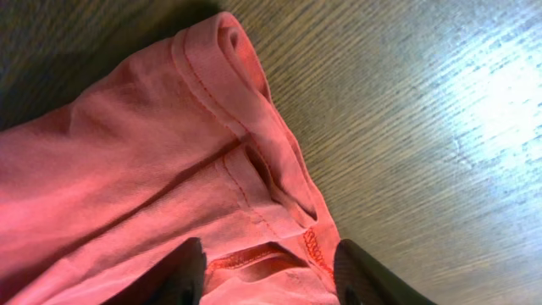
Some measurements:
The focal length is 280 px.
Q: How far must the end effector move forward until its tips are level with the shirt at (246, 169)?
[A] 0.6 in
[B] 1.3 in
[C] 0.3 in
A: [B] 1.3 in
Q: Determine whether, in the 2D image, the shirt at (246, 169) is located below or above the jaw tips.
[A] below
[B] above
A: [B] above
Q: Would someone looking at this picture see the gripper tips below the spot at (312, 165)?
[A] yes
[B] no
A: [A] yes
